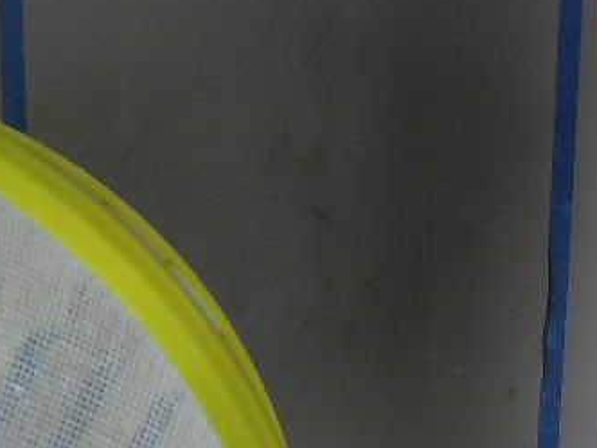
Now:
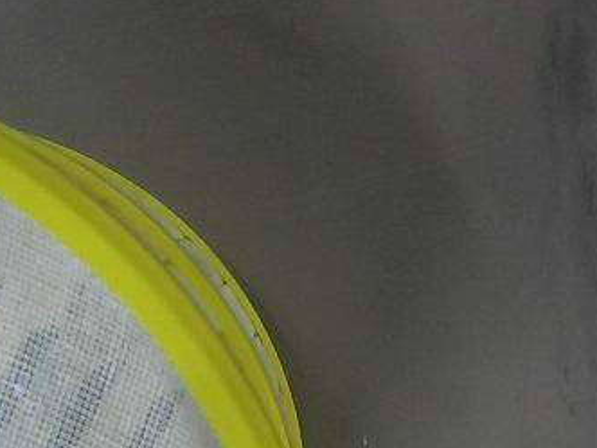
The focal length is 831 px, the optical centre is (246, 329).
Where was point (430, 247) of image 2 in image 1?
out of view
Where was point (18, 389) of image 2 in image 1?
moved
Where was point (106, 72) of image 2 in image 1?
out of view
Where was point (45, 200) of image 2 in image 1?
moved
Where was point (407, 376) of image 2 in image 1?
out of view
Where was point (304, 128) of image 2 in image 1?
out of view
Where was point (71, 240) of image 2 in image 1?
moved
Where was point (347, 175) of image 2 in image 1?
out of view
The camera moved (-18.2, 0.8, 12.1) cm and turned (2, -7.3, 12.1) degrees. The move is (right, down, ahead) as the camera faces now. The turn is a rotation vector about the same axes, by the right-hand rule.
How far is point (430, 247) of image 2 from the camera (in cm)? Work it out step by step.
In image 1: out of view, so can't triangulate
Depth by eye ≈ 24.8 cm
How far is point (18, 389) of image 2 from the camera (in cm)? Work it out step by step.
In image 1: it moved, so can't triangulate
Depth by eye ≈ 16.5 cm
